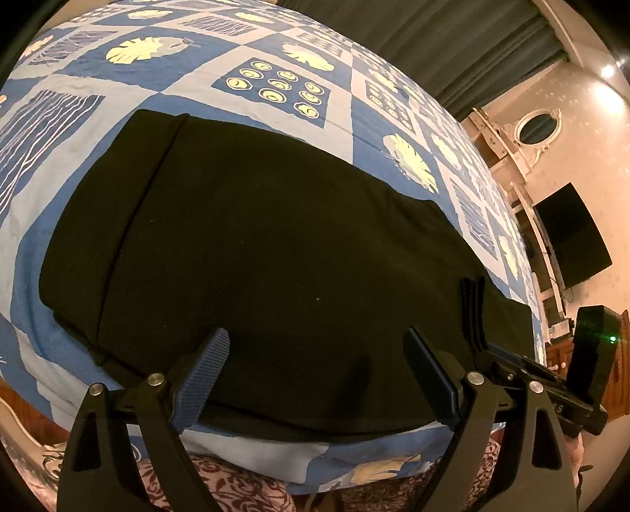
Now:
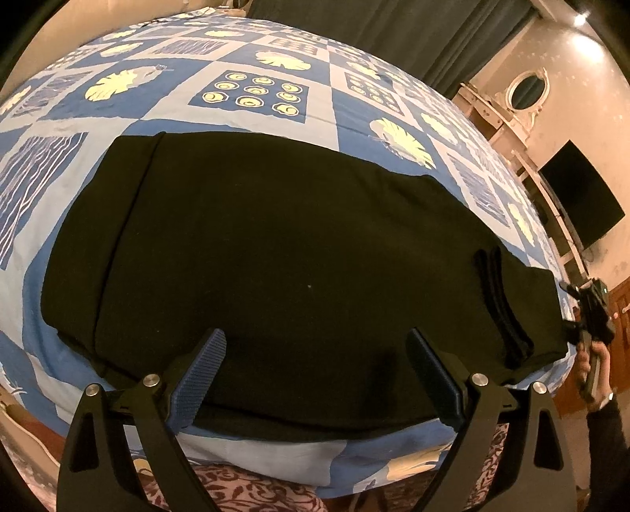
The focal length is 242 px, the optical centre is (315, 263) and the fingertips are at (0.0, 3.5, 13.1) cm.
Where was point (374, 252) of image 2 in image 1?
[377, 270]
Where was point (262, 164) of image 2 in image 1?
[285, 168]
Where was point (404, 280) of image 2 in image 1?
[399, 300]
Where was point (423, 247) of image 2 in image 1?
[418, 271]
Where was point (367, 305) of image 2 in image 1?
[365, 320]
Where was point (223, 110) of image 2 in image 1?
[246, 99]
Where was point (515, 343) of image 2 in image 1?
[486, 370]
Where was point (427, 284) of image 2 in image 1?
[417, 306]
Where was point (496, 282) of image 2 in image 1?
[475, 311]
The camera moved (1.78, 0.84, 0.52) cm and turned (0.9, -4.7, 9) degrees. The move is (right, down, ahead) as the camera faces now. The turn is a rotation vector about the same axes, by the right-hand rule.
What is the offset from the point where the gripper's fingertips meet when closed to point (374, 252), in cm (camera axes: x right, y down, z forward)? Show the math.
Same point in image 1: (377, 270)
Lens distortion: small
With the camera's turn undone = (377, 270) rotated by (-0.9, 4.7, -9) degrees = (399, 262)
Shift in x = 399 - 374 = 25 px
Pixels from centre = 399 - 315 = 84 px
Depth = (focal length · move right - pixels from centre · move ahead) / shift = (242 · 1.78 - 84 · 0.52) / 25 = (430.76 - 43.68) / 25 = 387.08 / 25 = 15.5 cm
Right of the camera = (x - centre x) · depth / focal length = (374 - 315) · 15.5 / 242 = 3.8 cm
Down from the camera = (y - centre y) · depth / focal length = (252 - 263) · 15.5 / 242 = -0.7 cm
From the fingertips = (right, down, depth) - fingertips = (3.8, -0.7, 15.5) - (0.0, 3.5, 13.1) = (3.8, -4.2, 2.4) cm
Between the fingers? no
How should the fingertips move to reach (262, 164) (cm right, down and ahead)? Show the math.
Same point in image 1: (285, 168)
Lens distortion: small
With the camera's turn undone = (285, 168) rotated by (-0.9, 4.7, -9) degrees = (291, 177)
Shift in x = 291 - 262 = 29 px
Pixels from centre = 291 - 315 = -24 px
Depth = (focal length · move right - pixels from centre · move ahead) / shift = (242 · 1.78 - (-24) · 0.52) / 29 = (430.76 - (-12.48)) / 29 = 443.24 / 29 = 15.3 cm
Right of the camera ≈ -3.7 cm
Down from the camera ≈ -6.8 cm
From the fingertips = (right, down, depth) - fingertips = (-3.7, -6.8, 15.3) - (0.0, 3.5, 13.1) = (-3.7, -10.3, 2.2) cm
Between the fingers? no
